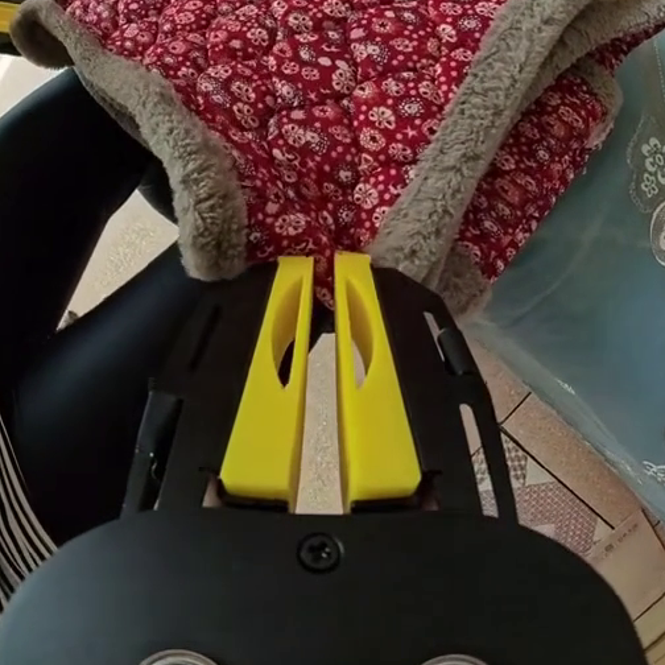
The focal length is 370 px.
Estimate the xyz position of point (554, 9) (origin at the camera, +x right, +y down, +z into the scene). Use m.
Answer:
(0.119, -0.158, 0.122)

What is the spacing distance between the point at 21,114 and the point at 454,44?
37.0cm

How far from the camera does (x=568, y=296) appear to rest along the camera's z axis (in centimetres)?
21.9

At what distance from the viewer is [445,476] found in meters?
0.067

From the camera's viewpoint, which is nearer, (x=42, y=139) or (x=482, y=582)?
(x=482, y=582)

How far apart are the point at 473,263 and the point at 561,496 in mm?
803

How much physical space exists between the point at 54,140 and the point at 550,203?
1.319ft

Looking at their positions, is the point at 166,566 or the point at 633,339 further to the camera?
the point at 633,339

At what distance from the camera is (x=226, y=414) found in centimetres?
7.3

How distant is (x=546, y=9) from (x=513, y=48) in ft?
0.110

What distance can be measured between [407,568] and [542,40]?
21.7 centimetres

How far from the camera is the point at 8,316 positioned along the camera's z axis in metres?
0.236

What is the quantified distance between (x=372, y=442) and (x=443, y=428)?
1.5 cm

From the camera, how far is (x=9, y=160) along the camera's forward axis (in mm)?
225

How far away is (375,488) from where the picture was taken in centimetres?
6.5

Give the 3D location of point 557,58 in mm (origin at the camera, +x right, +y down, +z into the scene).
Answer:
(125, -141, 142)

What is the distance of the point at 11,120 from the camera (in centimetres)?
22.6

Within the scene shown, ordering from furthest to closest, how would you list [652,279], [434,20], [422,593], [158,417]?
[652,279] → [434,20] → [158,417] → [422,593]

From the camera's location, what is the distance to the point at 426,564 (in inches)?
1.95

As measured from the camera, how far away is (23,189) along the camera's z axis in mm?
236

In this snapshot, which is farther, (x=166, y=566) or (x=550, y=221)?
(x=550, y=221)

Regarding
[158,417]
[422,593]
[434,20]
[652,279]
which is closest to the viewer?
[422,593]

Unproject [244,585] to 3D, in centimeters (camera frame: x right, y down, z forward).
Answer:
(-1.2, 3.7, 4.7)
